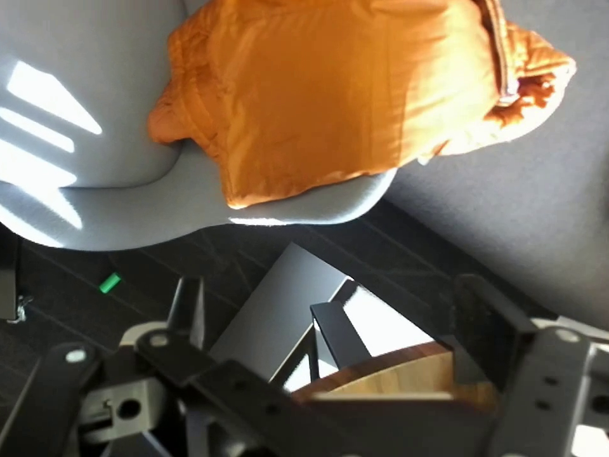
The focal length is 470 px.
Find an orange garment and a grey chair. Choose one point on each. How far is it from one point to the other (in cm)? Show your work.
Orange garment: pixel (329, 96), depth ≈ 55.8 cm
Grey chair: pixel (139, 216), depth ≈ 91.3 cm
Offset in the image plane ≈ 33.4 cm
Depth offset = 91.3 - 55.8 = 35.5 cm
Total distance = √(offset in the image plane² + depth offset²) = √(33.4² + 35.5²) = 48.7 cm
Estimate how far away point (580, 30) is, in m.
1.001
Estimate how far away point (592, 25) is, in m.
1.003
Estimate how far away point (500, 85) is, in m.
0.546
